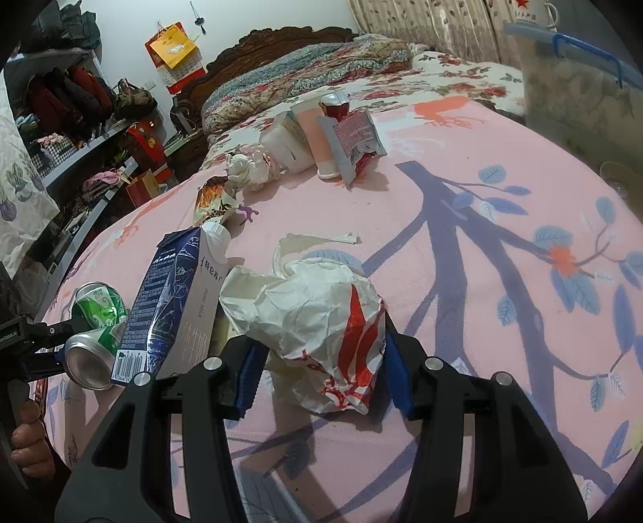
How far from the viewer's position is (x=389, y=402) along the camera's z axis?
0.101 meters

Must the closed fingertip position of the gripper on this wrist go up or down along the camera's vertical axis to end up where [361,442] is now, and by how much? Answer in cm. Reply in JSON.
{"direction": "down", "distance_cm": 4.9}

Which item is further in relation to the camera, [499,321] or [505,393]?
[499,321]

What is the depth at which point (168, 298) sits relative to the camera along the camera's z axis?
0.396 feet

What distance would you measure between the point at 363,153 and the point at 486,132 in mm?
188

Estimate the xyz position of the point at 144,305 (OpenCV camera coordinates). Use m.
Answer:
(-0.106, 0.028, 0.119)

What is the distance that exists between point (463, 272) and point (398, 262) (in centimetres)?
4.3

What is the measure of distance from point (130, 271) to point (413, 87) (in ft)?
3.355

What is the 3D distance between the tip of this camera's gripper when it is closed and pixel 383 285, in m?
0.045

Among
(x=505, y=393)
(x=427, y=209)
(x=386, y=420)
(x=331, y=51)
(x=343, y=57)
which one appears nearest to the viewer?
(x=505, y=393)

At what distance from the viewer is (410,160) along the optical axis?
238mm

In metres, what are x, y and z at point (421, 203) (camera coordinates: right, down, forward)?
(0.081, -0.044, 0.185)

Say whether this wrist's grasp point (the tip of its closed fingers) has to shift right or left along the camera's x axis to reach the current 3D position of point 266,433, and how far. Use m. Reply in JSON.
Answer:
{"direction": "left", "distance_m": 0.030}

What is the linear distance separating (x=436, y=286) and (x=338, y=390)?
8.4 cm

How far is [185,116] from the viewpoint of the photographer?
1705 millimetres

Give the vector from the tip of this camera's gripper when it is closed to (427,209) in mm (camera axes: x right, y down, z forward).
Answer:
(82, -75, 49)

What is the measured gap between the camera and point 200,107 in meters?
1.709

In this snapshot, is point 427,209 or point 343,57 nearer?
point 427,209

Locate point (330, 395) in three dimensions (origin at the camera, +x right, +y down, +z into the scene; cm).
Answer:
(0.4, 5.4, 8.8)

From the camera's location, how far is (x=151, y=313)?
0.113 metres

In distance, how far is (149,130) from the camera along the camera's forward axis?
155.3 centimetres

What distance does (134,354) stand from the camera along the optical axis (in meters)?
0.097

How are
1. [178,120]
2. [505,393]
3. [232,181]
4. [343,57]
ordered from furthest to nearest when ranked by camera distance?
1. [178,120]
2. [343,57]
3. [232,181]
4. [505,393]

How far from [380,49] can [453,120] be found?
49.57 inches

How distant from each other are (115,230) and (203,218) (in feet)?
1.428

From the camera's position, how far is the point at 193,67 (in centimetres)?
148.5

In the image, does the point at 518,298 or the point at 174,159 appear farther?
the point at 174,159
